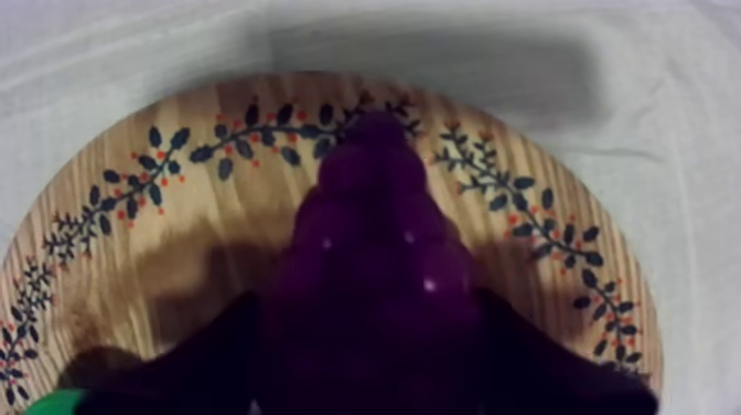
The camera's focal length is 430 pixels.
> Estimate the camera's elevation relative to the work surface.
About 14.3 centimeters.
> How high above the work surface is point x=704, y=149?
About 0.0 centimeters.
